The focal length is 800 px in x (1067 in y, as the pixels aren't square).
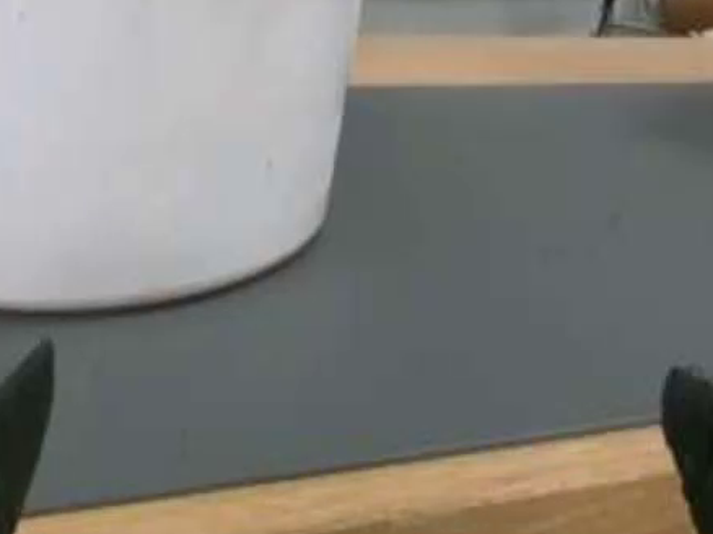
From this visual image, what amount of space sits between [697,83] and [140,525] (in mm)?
638

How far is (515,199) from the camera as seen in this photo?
0.373 meters

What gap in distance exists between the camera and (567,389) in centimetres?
23.1

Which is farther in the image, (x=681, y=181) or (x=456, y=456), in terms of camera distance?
(x=681, y=181)

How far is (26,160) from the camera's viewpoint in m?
0.211

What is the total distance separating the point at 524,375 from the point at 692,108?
41.8 centimetres

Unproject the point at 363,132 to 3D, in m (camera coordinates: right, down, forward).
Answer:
(0.003, -0.056, 0.458)

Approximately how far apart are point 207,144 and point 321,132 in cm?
5.4

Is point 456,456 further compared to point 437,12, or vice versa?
point 437,12

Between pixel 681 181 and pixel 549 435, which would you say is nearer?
pixel 549 435

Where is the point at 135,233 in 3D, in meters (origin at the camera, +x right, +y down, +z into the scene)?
(-0.065, -0.007, 0.230)

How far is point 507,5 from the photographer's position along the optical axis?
3.272 meters

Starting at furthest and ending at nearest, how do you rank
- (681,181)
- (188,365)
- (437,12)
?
(437,12)
(681,181)
(188,365)

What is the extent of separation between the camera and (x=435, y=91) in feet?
1.928

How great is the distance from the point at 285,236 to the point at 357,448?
9.1 cm

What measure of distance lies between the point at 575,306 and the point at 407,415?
94mm

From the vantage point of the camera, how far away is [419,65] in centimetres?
70.1

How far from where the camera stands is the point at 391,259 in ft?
0.980

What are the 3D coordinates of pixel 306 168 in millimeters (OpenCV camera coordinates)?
(-17, -25, 272)

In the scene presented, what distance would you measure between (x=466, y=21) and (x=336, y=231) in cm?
302.5

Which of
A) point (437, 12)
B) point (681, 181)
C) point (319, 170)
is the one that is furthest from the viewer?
point (437, 12)

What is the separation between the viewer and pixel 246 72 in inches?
9.09

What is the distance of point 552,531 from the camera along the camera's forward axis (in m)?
0.200
